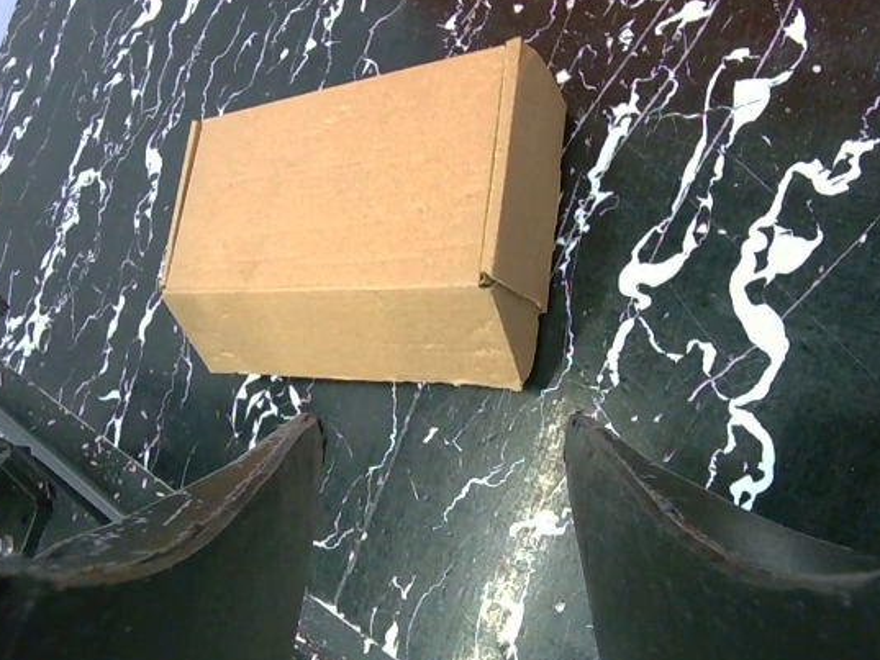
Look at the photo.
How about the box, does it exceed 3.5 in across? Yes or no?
Yes
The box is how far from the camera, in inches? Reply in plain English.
It's roughly 9.8 in from the lens.
